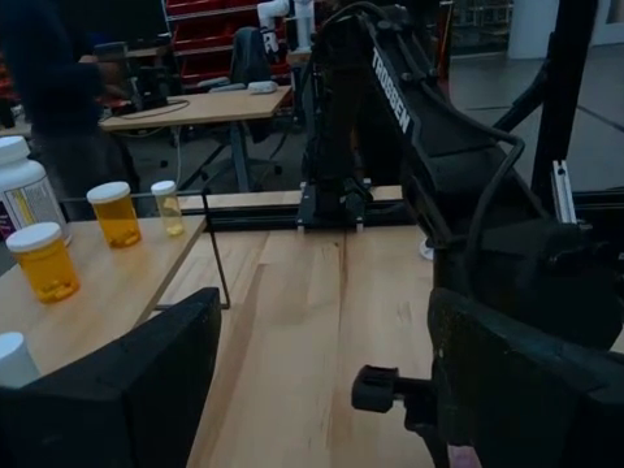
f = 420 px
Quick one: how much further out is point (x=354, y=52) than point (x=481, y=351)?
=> 0.359 meters
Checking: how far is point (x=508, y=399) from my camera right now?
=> 0.077 meters
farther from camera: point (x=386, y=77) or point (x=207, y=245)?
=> point (x=207, y=245)
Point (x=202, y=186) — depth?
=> 3.285 meters
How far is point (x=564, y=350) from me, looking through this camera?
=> 0.073 meters
